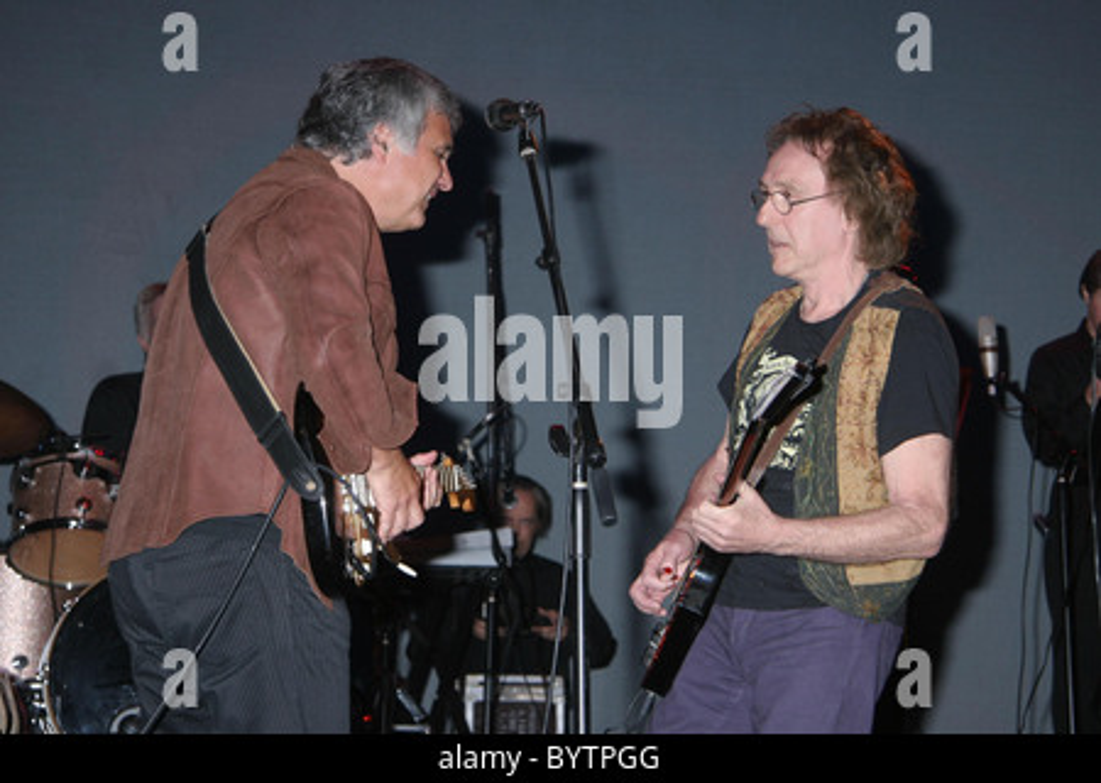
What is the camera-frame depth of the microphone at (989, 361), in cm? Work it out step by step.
Edges: (986, 315), (991, 397)
Physical span parallel to the image plane ≈ 31.1 cm
Span in pixels = √((991 - 986)² + (397 - 315)²) = 82 px
Focal length ≈ 1130 px
Depth = focal length · physical span / span in pixels = 1130 · 31.1 / 82 = 428.6 cm
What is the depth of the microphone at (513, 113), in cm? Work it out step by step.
Edges: (485, 120), (539, 104)
Physical span parallel to the image plane ≈ 14.1 cm
Span in pixels = √((539 - 485)² + (120 - 104)²) = 56 px
Depth = focal length · physical span / span in pixels = 1130 · 14.1 / 56 = 284.5 cm
